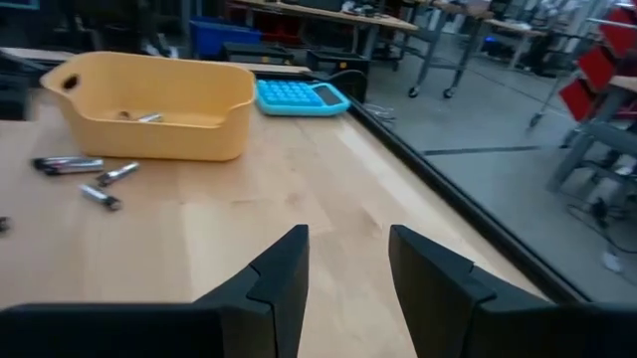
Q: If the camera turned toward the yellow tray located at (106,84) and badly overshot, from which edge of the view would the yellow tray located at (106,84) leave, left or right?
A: Right.
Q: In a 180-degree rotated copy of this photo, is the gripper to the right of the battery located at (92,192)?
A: No.
